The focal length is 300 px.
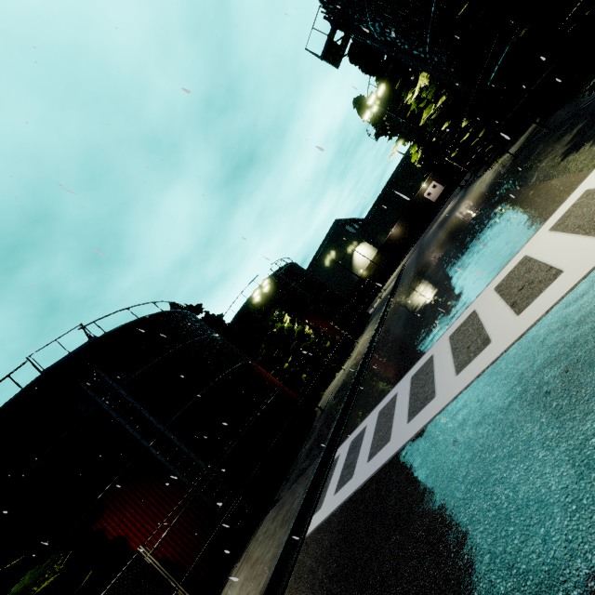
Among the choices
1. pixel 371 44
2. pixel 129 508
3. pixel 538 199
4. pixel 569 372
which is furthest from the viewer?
pixel 371 44

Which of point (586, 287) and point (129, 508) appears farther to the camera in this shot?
point (129, 508)

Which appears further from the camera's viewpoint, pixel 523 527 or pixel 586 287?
pixel 586 287

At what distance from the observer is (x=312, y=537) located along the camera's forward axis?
6.46 m

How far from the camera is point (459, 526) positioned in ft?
9.82

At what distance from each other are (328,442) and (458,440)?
22.6ft

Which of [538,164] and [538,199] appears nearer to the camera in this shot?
[538,199]

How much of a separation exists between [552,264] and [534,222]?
2.60m

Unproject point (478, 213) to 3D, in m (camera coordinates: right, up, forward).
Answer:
(8.74, 4.07, 14.38)

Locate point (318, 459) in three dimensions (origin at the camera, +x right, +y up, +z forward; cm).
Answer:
(67, -521, 955)

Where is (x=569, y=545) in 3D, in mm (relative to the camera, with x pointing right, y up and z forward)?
(1857, -1692, 2031)

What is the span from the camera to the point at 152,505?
41.1ft

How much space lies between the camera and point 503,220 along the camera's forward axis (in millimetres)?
9195

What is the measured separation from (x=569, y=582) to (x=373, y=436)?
549 centimetres

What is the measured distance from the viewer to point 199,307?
96.9 ft

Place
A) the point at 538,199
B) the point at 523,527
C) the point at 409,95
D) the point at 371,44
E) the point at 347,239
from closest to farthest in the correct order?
1. the point at 523,527
2. the point at 538,199
3. the point at 371,44
4. the point at 409,95
5. the point at 347,239

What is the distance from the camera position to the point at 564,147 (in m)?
7.90

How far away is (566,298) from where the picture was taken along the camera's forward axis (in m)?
3.82

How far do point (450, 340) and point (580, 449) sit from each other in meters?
4.40

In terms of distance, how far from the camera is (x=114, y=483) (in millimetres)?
12688

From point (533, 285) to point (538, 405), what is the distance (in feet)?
8.39

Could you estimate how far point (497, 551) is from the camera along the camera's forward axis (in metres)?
2.46

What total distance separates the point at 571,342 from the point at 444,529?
2.43 meters
